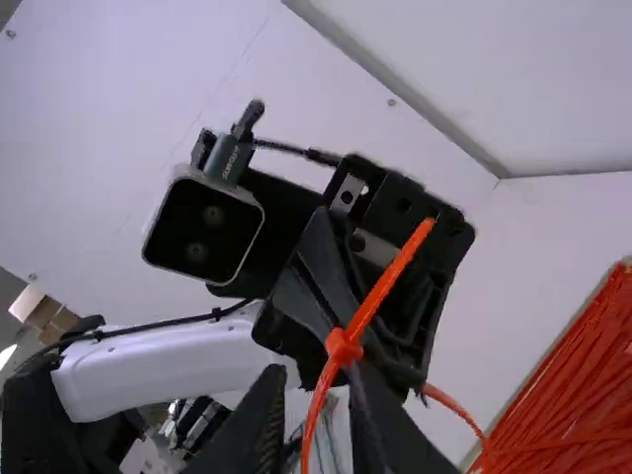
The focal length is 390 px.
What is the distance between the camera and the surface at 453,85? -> Approx. 71.4cm.
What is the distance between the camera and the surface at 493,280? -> Approx. 66.7cm.
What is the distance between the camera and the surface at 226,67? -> Approx. 77.8cm.
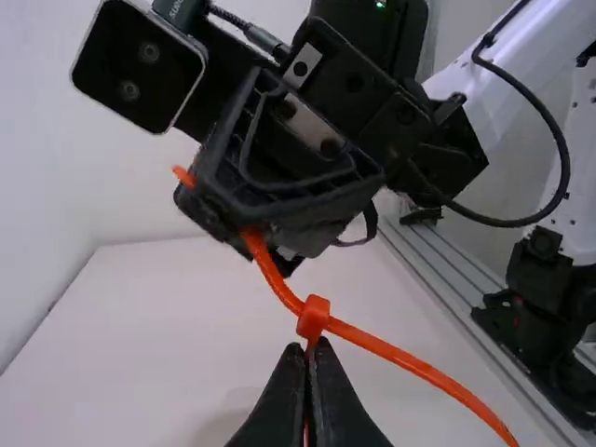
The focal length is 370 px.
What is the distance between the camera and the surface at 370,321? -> Approx. 59.7cm.
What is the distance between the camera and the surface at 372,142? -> Approx. 15.6cm.
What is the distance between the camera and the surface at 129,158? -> Approx. 82.7cm.
